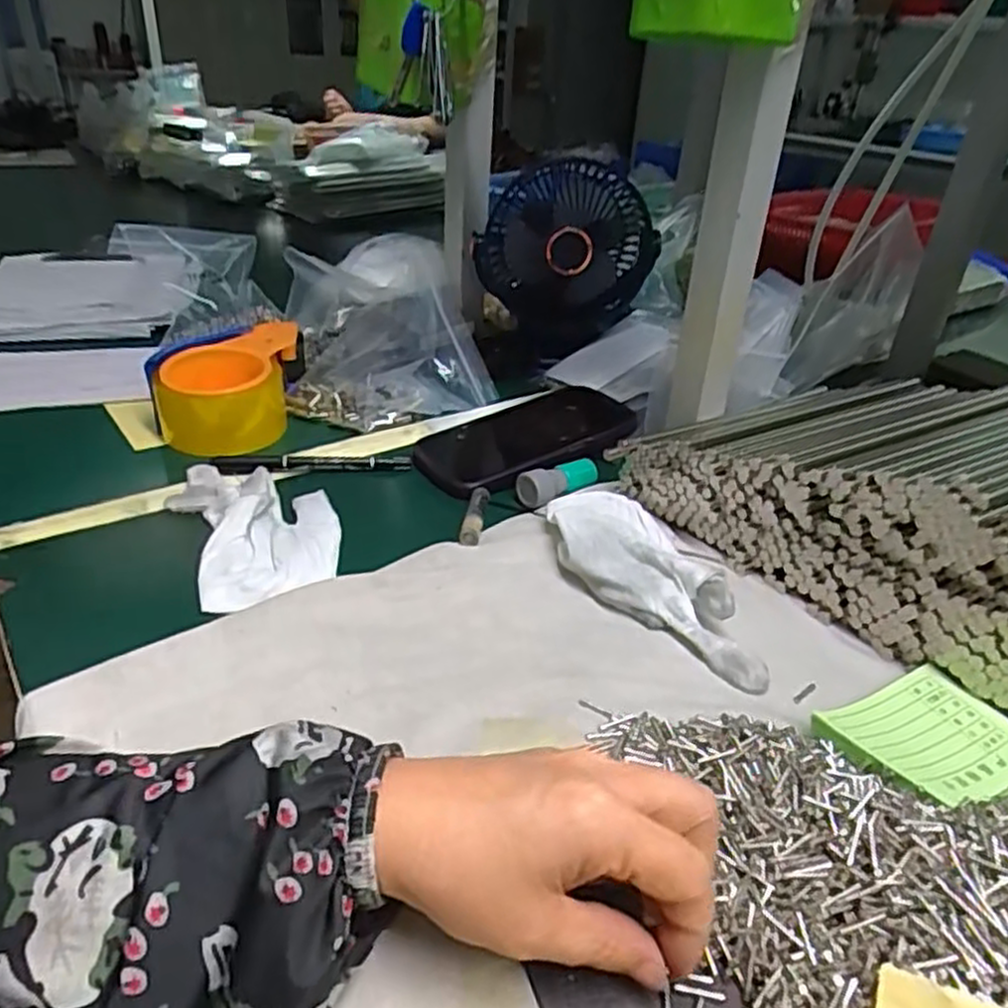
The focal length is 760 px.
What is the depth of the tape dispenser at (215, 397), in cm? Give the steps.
Endpoints: (150, 388), (284, 388)
True size: about 10.9 cm
Size in the image = 284 - 150 = 134 px
Depth = focal length * true size / size in the image = 760 * 10.9 / 134 = 61.8 cm
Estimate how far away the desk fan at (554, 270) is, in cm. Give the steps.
Endpoints: (486, 291), (638, 189)
True size: about 17.4 cm
Size in the image = sqrt((638 - 486)^2 + (291 - 189)^2) = 183 px
Depth = focal length * true size / size in the image = 760 * 17.4 / 183 = 72.3 cm
